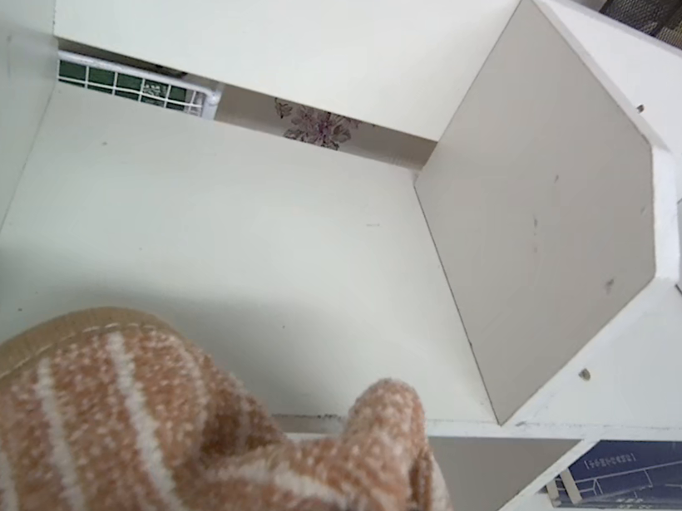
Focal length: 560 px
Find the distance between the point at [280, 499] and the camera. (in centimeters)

8.7 cm from the camera.

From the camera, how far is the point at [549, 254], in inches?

Approximately 8.0 in.

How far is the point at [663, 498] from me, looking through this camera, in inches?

I'd say 14.6 in.

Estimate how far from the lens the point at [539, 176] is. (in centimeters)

Roughly 21.4 cm from the viewpoint.

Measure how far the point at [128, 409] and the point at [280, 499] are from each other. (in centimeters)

Straight line: 4.6 cm.

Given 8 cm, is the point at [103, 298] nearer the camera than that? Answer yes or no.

no

